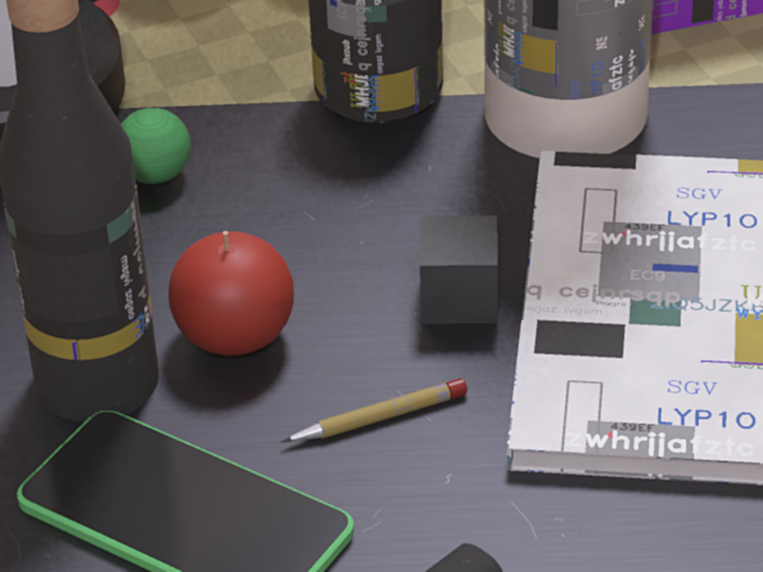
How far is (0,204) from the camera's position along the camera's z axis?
132.6 cm

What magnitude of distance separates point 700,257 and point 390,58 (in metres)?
0.204

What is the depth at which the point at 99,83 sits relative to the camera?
4.436 ft

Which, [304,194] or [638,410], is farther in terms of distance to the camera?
[304,194]

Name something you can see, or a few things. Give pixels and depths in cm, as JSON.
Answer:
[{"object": "ball", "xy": [156, 144], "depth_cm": 130.8}, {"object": "block", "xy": [459, 269], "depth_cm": 122.0}]

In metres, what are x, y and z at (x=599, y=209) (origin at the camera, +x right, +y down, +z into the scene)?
(0.111, -0.039, 1.284)

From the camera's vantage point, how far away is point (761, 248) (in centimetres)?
125.7

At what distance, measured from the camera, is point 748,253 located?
49.38 inches

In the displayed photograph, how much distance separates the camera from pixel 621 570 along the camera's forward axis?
3.659ft

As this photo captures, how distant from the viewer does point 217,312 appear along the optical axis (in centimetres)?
119.4

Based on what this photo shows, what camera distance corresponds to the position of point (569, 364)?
119.7 centimetres

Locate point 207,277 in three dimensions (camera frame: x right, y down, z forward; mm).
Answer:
(-82, -4, 1196)

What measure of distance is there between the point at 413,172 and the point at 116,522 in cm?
29.3

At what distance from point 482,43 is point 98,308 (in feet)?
1.173

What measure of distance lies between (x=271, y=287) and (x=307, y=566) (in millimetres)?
153

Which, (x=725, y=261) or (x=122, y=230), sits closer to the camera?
(x=122, y=230)

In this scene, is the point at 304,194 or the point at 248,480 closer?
the point at 248,480

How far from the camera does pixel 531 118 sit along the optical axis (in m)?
1.326
